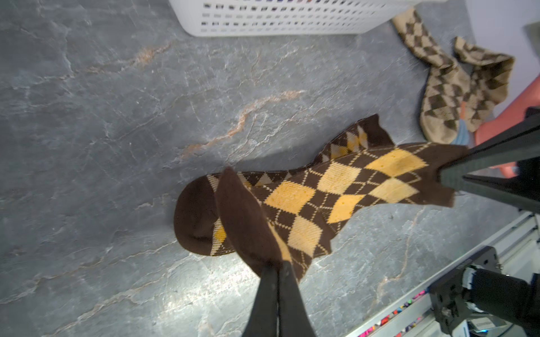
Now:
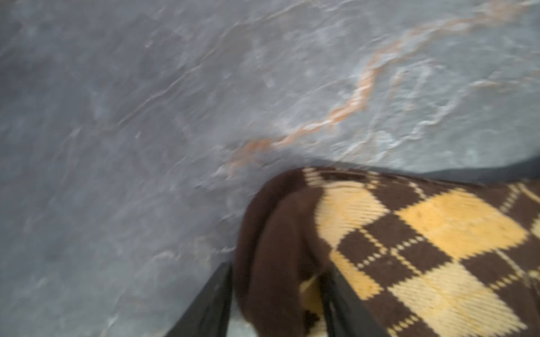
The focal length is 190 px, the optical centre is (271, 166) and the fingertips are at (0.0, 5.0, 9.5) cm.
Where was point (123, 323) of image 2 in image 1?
[116, 250]
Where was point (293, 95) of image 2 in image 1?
[210, 124]
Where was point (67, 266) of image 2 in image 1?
[80, 218]
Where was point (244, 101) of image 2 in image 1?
[187, 127]
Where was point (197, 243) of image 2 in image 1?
[163, 197]
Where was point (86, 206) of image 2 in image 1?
[97, 181]
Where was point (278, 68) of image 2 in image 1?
[203, 113]
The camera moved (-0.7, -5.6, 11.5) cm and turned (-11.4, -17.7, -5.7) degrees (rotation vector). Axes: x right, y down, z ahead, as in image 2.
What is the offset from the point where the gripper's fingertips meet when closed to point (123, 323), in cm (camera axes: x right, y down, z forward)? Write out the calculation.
Same point in image 1: (116, 250)
Lens distortion: small
With the camera's turn undone = (116, 250) rotated by (11.4, 17.7, 5.7) degrees = (197, 188)
Disparity in y = 188 - 323 = -135 px
Pixels from centre = 188 - 166 = 22 px
Depth = (focal length × move down - pixels from centre × move ahead) / disparity = (190 × (-5.6) - 22 × 11.5) / (-135) = (-1064 - 253) / (-135) = -1317 / (-135) = 9.8 cm
Right of the camera ≈ -7.7 cm
Down from the camera ≈ 7.7 cm
From the fingertips = (right, down, depth) - fingertips = (-7.7, 7.7, 9.8) - (0.0, 5.0, 9.5) = (-7.7, 2.7, 0.3) cm
Is that point where the fingertips would close? no
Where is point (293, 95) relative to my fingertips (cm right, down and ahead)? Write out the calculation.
Same point in image 1: (210, 124)
Lens distortion: small
With the camera's turn undone = (210, 124) rotated by (11.4, 17.7, 5.7) degrees = (275, 82)
Disparity in x = 275 - 293 = -18 px
Pixels from centre = 275 - 271 = 4 px
Depth = (focal length × move right - pixels from centre × move ahead) / disparity = (190 × (-0.7) - 4 × 11.5) / (-18) = (-133 - 46) / (-18) = -179 / (-18) = 9.9 cm
Right of the camera ≈ 1.1 cm
Down from the camera ≈ -3.5 cm
From the fingertips = (right, down, depth) - fingertips = (1.1, -3.5, 9.9) - (0.0, 5.0, 9.5) = (1.1, -8.5, 0.4) cm
Is that point where the fingertips would close? no
